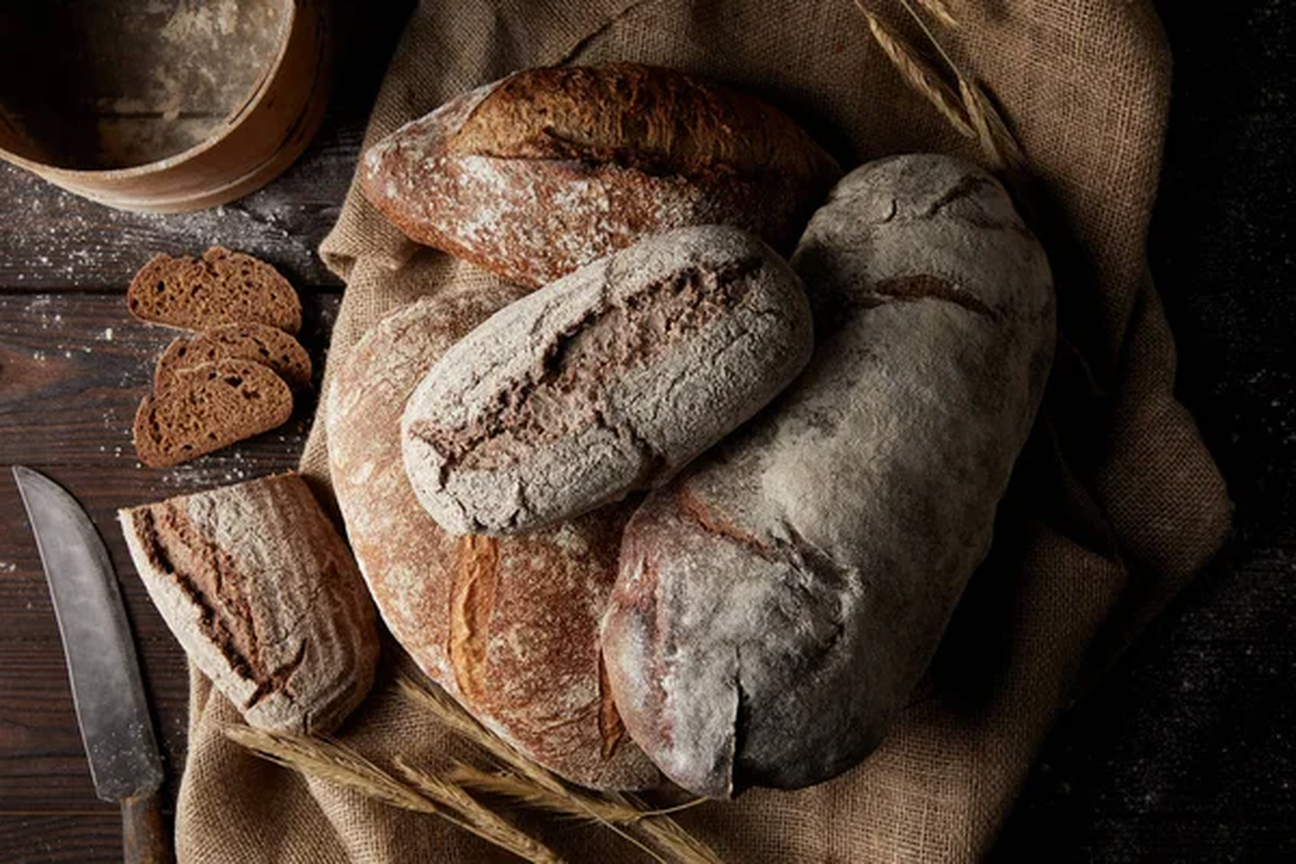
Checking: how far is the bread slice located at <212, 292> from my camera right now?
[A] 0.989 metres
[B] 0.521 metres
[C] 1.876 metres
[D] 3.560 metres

A

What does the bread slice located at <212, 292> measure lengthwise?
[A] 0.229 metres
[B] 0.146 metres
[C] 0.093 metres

C

